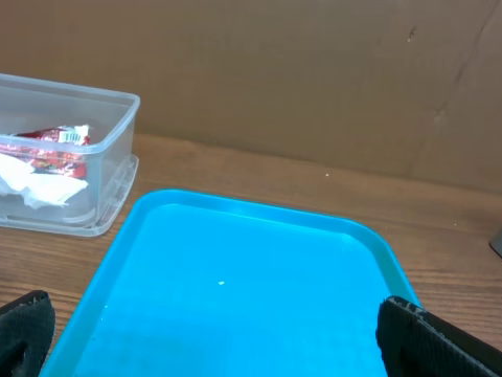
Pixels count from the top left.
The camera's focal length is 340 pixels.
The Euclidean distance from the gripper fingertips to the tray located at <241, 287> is 24 centimeters.
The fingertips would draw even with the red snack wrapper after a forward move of 23 centimeters.
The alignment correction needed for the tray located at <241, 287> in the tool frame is 2 centimeters right and 16 centimeters down.
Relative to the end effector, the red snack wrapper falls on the left.
